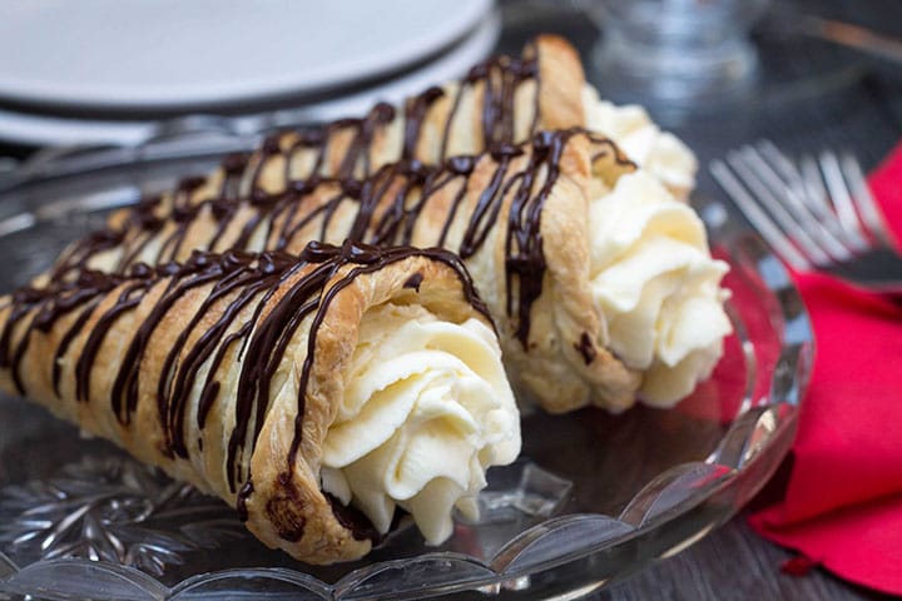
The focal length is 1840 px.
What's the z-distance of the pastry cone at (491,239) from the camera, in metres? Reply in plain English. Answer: In camera coordinates, the pastry cone at (491,239) has a depth of 0.326 metres.
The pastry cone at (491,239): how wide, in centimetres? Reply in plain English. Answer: The physical width of the pastry cone at (491,239) comes out to 4.4 centimetres.
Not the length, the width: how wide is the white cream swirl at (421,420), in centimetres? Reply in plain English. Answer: For the white cream swirl at (421,420), the width is 3.5 centimetres.
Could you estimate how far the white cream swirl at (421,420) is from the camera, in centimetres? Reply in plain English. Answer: The z-distance from the camera to the white cream swirl at (421,420) is 29.7 centimetres.
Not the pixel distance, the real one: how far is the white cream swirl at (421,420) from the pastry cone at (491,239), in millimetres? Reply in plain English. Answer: A straight line from the white cream swirl at (421,420) to the pastry cone at (491,239) would be 44 millimetres long.
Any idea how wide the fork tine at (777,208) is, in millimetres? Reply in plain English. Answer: The breadth of the fork tine at (777,208) is about 4 millimetres.
